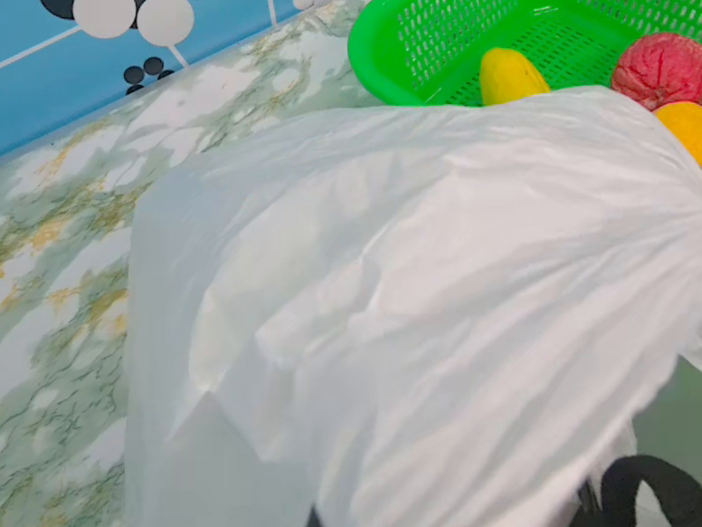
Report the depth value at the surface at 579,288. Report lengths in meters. Approx. 0.095 m.
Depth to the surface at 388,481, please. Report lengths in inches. Approx. 3.2 in.
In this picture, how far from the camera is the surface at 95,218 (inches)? Approx. 20.3 in.
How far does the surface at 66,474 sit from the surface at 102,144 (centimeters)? Approx. 27.2 cm.
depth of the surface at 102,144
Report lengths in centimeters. Approx. 55.6 cm.
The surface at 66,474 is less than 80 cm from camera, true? Yes.
